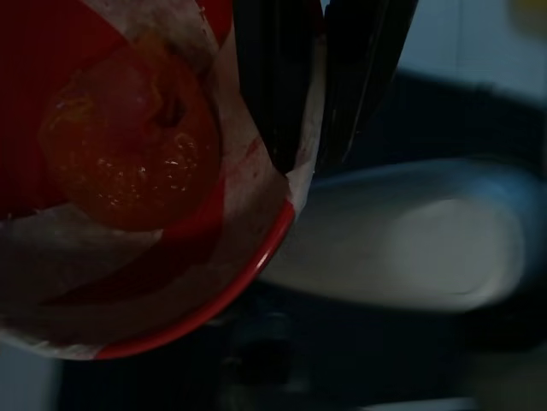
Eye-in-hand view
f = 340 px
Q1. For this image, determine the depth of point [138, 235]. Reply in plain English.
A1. Point [138, 235] appears at a camera distance of 138 millimeters.

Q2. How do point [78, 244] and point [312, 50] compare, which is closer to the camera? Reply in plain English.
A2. Out of point [78, 244] and point [312, 50], closest to the camera is point [312, 50].

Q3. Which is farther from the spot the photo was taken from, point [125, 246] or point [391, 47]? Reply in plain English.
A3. Looking at point [125, 246] and point [391, 47], the one further back is point [125, 246].

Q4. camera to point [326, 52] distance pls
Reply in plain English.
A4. From the viewpoint of this photo, point [326, 52] is 66 millimeters away.

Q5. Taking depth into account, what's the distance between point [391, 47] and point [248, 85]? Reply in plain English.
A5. Taking depth into account, point [391, 47] and point [248, 85] are 29 millimeters apart.

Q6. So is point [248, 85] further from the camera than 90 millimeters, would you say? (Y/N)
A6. N

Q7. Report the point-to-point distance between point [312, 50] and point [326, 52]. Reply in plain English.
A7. The Euclidean distance from point [312, 50] to point [326, 52] measures 3 millimeters.

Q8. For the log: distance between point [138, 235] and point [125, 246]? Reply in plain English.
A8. Between point [138, 235] and point [125, 246], the distance is 6 millimeters.

